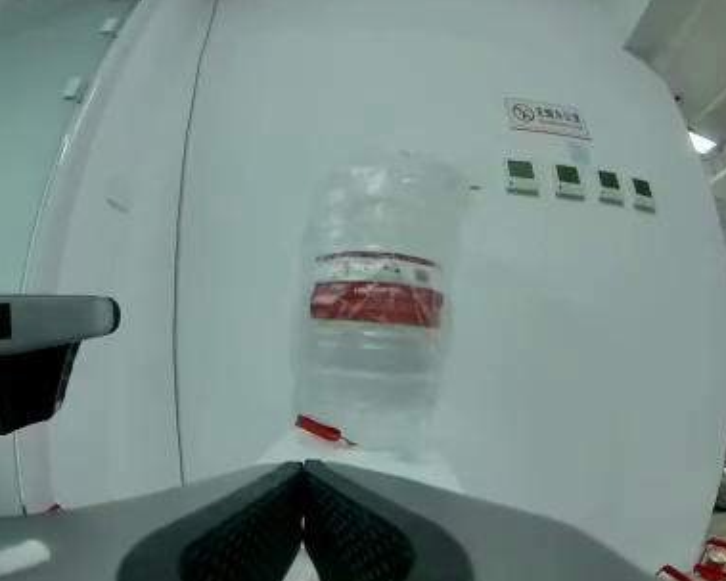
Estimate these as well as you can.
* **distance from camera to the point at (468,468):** 60.1 cm
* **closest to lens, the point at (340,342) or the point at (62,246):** the point at (340,342)
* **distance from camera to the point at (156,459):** 61.2 cm
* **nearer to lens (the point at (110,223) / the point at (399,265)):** the point at (399,265)
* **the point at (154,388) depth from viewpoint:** 65.8 cm
